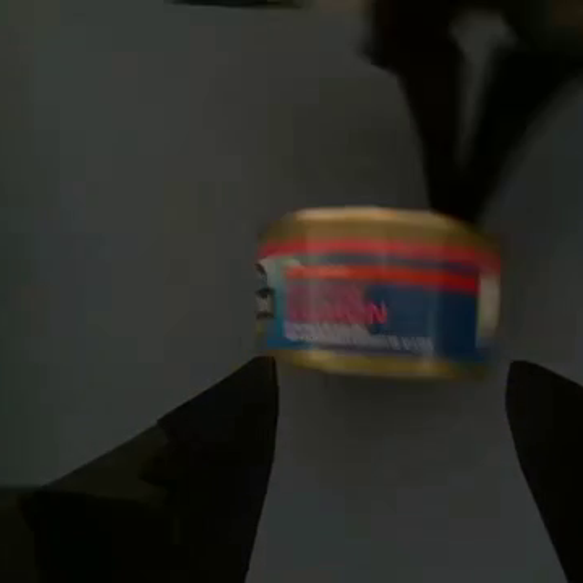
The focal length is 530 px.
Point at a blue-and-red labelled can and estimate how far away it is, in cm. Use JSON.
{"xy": [379, 276], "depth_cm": 14.2}
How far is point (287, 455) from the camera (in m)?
0.221
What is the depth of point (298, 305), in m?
0.149
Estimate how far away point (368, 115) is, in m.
0.245
